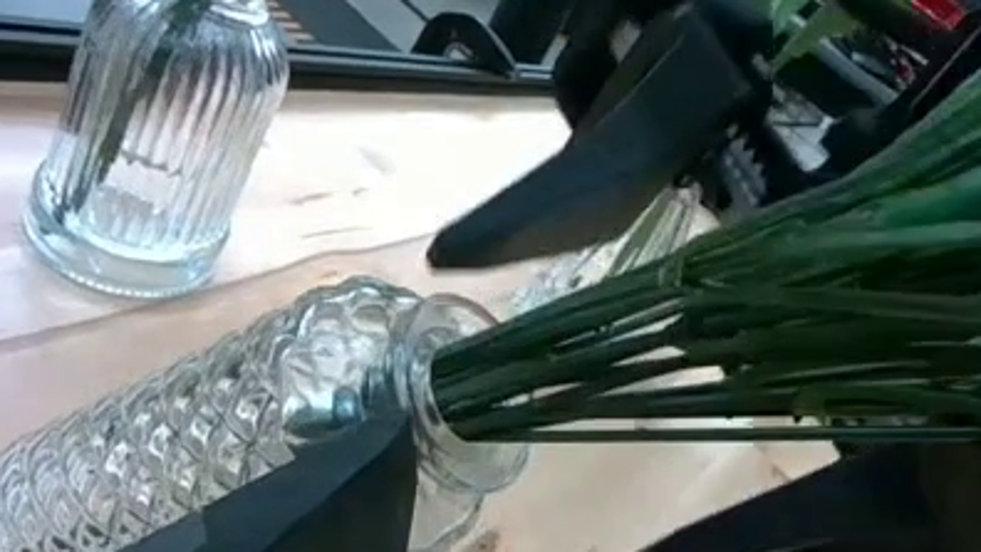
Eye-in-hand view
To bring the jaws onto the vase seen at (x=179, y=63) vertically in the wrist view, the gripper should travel 4.1 centimeters up.
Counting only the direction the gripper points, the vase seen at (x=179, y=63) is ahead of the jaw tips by 16.4 centimeters.
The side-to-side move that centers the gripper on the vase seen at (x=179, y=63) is 14.3 centimeters to the left.
